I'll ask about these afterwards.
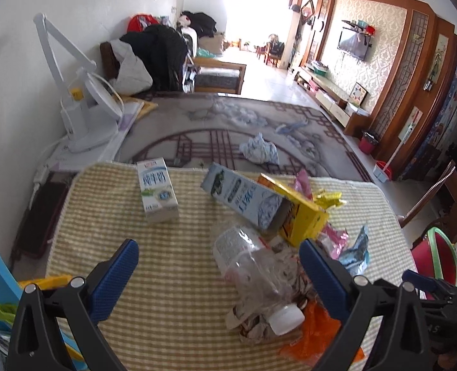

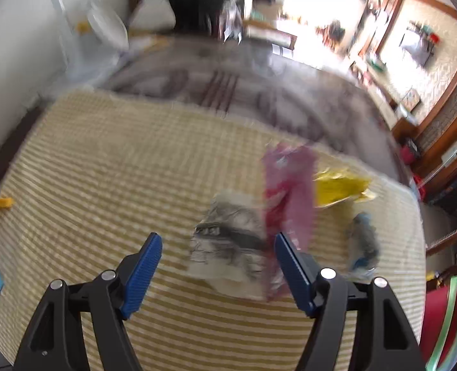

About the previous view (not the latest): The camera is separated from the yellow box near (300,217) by 237mm.
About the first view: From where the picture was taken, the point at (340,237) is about 261mm away.
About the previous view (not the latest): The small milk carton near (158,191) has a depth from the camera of 292mm.
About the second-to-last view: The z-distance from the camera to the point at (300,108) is 702mm.
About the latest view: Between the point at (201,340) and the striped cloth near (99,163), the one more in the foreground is the point at (201,340).
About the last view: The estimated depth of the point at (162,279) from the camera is 165mm.
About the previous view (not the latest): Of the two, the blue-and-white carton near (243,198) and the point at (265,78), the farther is the point at (265,78).
